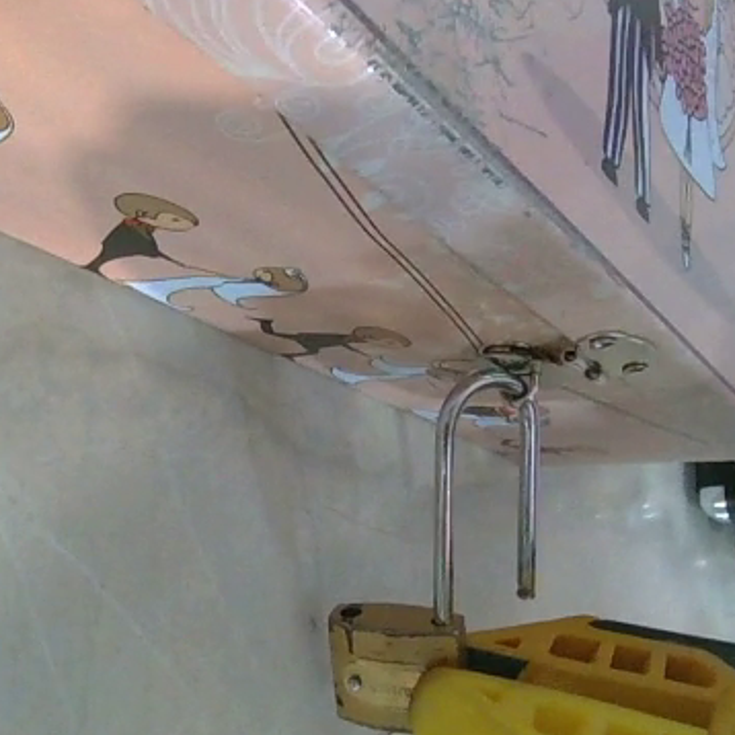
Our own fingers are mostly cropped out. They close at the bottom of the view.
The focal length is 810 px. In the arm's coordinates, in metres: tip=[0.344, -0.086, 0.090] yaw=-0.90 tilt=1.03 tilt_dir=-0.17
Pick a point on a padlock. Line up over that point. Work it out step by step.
Padlock: at (382, 641)
Where the gripper would land: (2, 677)
Error right in the image ~ 0.072 m
Error up in the image ~ 0.001 m
Image right, in the arm's axes = (cos(yaw), sin(yaw)) = (cos(-0.90), sin(-0.90)) = (0.622, -0.783)
Image up, in the arm's axes = (-sin(yaw), cos(yaw)) = (0.783, 0.622)
Move = error right * image right + error up * image up = 0.072 * (0.622, -0.783) + 0.001 * (0.783, 0.622) = (0.046, -0.056) m
Goal = tip + move = (0.344, -0.086) + (0.046, -0.056) = (0.390, -0.142) m
Length of the move = sqrt(0.046**2 + (-0.056)**2) = 0.072 m
Lined up to begin with (within 0.02 m)? 0.072 >= 0.02, so no
